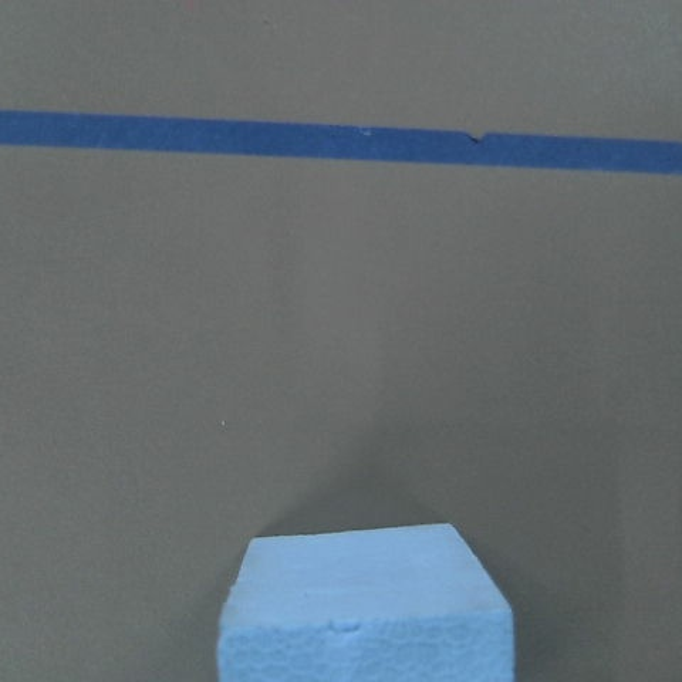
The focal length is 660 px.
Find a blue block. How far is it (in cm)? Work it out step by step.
Pixel: (388, 604)
Edges: (226, 603), (506, 603)
Size in the image = 506 - 226 = 280 px
Real size ≈ 5.7 cm
Depth = focal length × real size / size in the image = 660 × 5.7 / 280 = 13.4 cm
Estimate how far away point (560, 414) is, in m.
0.198
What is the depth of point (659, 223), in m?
0.200
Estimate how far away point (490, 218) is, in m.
0.197
